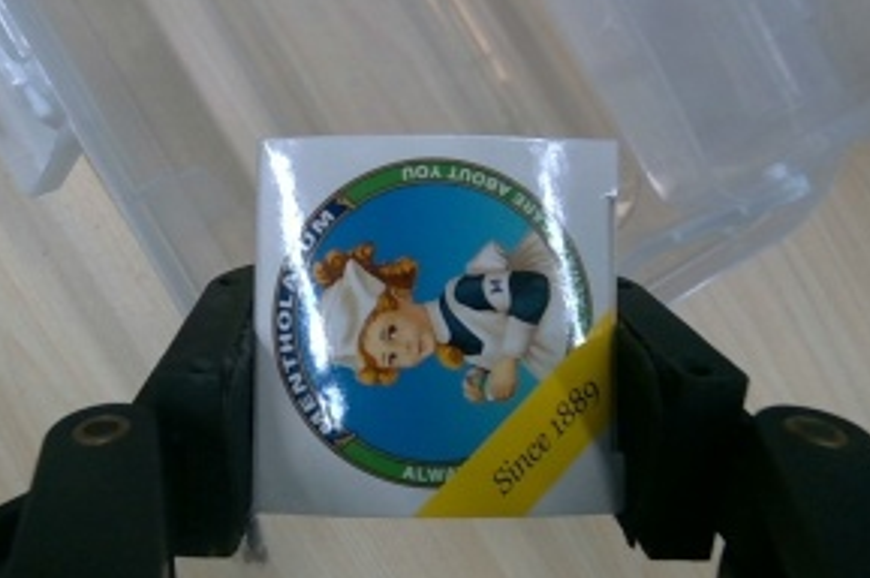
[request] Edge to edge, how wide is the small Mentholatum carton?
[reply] 1.8 in
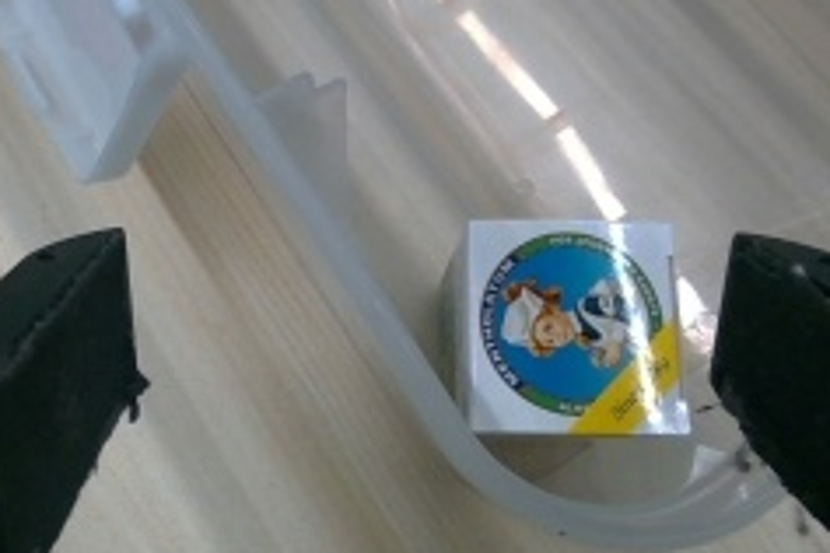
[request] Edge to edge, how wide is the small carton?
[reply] 1.8 in
